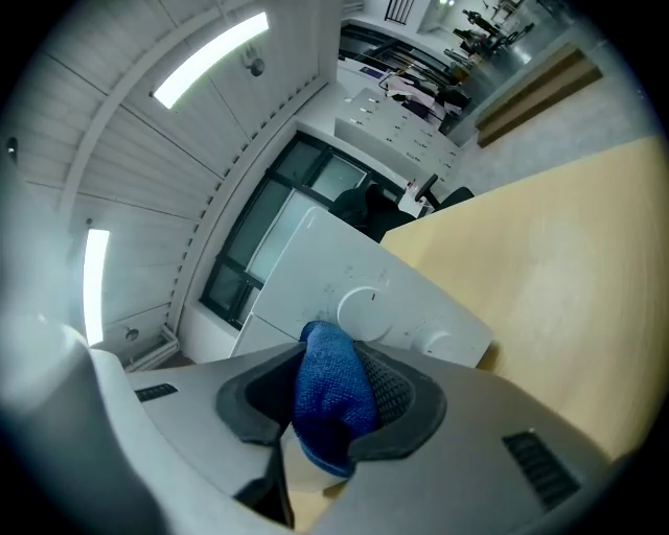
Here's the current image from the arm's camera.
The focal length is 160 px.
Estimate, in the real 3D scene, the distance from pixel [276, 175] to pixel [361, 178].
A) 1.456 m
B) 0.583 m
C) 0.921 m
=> A
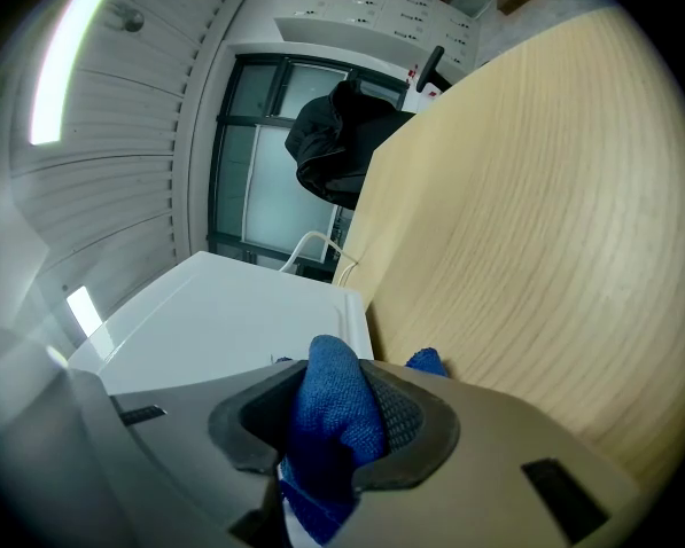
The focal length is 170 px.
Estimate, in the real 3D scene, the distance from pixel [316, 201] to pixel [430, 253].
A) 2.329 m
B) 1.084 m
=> A
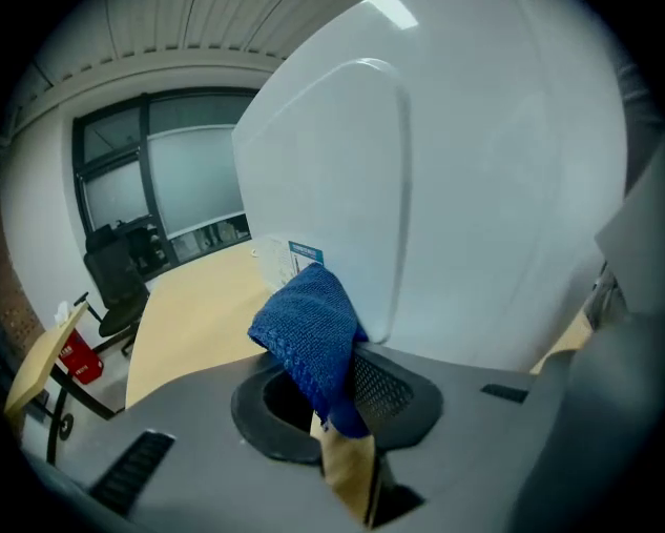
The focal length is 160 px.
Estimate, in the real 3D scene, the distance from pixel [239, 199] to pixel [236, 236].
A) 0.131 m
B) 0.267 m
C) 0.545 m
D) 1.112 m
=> C
